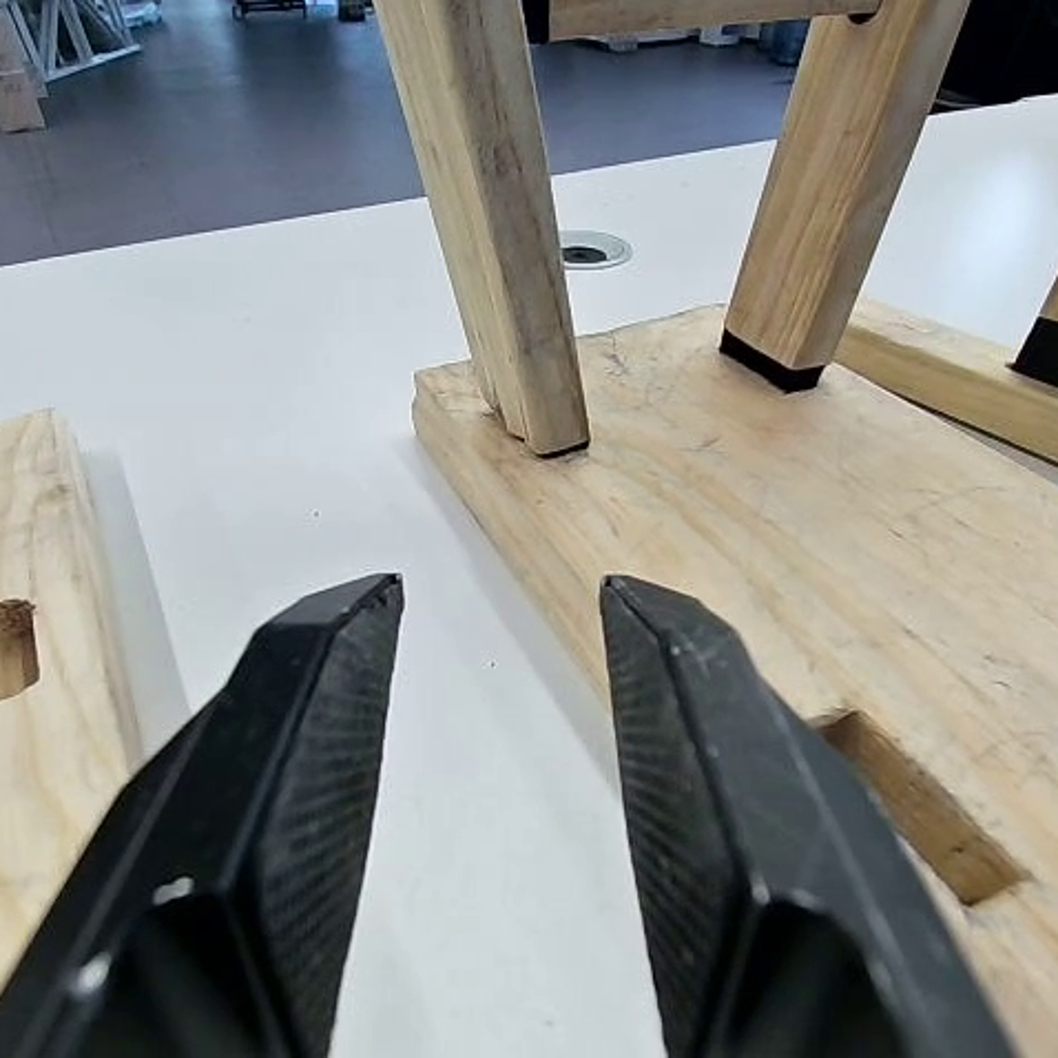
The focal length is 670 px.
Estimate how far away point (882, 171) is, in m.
0.19
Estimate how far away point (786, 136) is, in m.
0.20
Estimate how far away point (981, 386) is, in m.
0.24
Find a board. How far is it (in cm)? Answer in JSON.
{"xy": [25, 727], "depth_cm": 13.2}
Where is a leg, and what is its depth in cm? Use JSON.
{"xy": [866, 83], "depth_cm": 17.7}
